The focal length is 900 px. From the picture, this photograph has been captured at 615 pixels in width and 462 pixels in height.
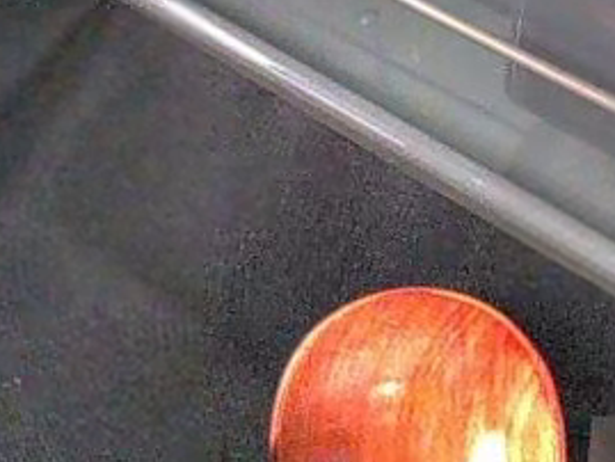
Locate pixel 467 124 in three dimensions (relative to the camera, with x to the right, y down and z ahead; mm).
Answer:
(40, -27, 224)

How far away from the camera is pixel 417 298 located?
19.1 cm

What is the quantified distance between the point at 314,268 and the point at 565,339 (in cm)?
6.3

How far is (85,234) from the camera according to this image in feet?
0.773

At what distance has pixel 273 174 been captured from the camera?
0.234m

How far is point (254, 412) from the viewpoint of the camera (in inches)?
8.65

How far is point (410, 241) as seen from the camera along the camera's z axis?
225mm

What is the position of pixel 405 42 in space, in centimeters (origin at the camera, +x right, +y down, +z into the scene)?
(2.6, -5.0, 23.3)

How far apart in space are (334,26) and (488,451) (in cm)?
11.4

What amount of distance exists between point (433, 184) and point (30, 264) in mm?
104

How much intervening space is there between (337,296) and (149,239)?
0.165 feet

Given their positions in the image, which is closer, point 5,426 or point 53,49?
point 5,426

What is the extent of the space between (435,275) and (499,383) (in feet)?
0.127

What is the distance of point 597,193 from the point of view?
0.215 m

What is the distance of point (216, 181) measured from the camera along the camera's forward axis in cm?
23.5

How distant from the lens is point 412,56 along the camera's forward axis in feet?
0.759

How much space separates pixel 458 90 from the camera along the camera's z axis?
0.227 metres

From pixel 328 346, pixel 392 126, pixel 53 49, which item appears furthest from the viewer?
pixel 53 49

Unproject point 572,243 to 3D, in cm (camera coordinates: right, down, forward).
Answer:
(6.0, 0.3, 20.2)

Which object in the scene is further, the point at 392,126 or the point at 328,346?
the point at 392,126

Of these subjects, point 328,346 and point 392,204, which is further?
point 392,204

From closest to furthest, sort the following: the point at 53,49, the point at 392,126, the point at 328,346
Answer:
the point at 328,346
the point at 392,126
the point at 53,49

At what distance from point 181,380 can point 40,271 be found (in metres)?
0.047
